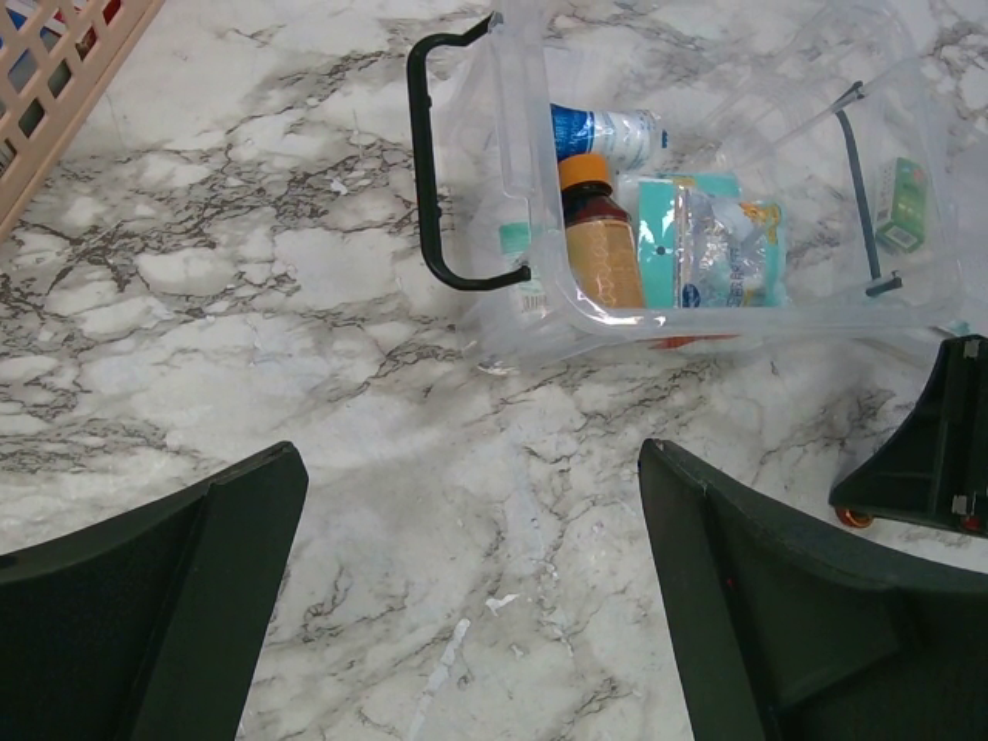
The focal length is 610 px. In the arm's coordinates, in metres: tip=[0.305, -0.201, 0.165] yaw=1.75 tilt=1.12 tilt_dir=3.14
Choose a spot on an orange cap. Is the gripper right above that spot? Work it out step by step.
Orange cap: at (585, 172)
Where the gripper would land: (371, 481)
Error right in the picture ≈ 0.100 m
Error up in the picture ≈ 0.159 m
Picture right, in the arm's axes = (cos(yaw), sin(yaw)) = (cos(1.75), sin(1.75)) = (-0.178, 0.984)
Picture up, in the arm's axes = (-sin(yaw), cos(yaw)) = (-0.984, -0.178)
Move = error right × picture right + error up × picture up = 0.100 × (-0.178, 0.984) + 0.159 × (-0.984, -0.178) = (-0.174, 0.070) m
Target = tip + move = (0.305, -0.201) + (-0.174, 0.070) = (0.131, -0.131) m
Length of the move = √((-0.174)² + 0.070²) = 0.188 m
Lined up (within 0.02 m)? 0.188 ≥ 0.02, so no
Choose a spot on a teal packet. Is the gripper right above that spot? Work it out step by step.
Teal packet: at (724, 249)
Where the gripper would land: (371, 481)
Error right in the picture ≈ 0.180 m
Error up in the picture ≈ 0.125 m
Picture right, in the arm's axes = (cos(yaw), sin(yaw)) = (cos(1.75), sin(1.75)) = (-0.178, 0.984)
Picture up, in the arm's axes = (-sin(yaw), cos(yaw)) = (-0.984, -0.178)
Move = error right × picture right + error up × picture up = 0.180 × (-0.178, 0.984) + 0.125 × (-0.984, -0.178) = (-0.155, 0.155) m
Target = tip + move = (0.305, -0.201) + (-0.155, 0.155) = (0.150, -0.046) m
Length of the move = √((-0.155)² + 0.155²) = 0.219 m
Lined up (within 0.02 m)? 0.219 ≥ 0.02, so no
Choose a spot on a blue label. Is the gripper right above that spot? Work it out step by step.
Blue label: at (575, 131)
Where the gripper would land: (371, 481)
Error right in the picture ≈ 0.094 m
Error up in the picture ≈ 0.180 m
Picture right, in the arm's axes = (cos(yaw), sin(yaw)) = (cos(1.75), sin(1.75)) = (-0.178, 0.984)
Picture up, in the arm's axes = (-sin(yaw), cos(yaw)) = (-0.984, -0.178)
Move = error right × picture right + error up × picture up = 0.094 × (-0.178, 0.984) + 0.180 × (-0.984, -0.178) = (-0.194, 0.060) m
Target = tip + move = (0.305, -0.201) + (-0.194, 0.060) = (0.111, -0.141) m
Length of the move = √((-0.194)² + 0.060²) = 0.203 m
Lined up (within 0.02 m)? 0.203 ≥ 0.02, so no
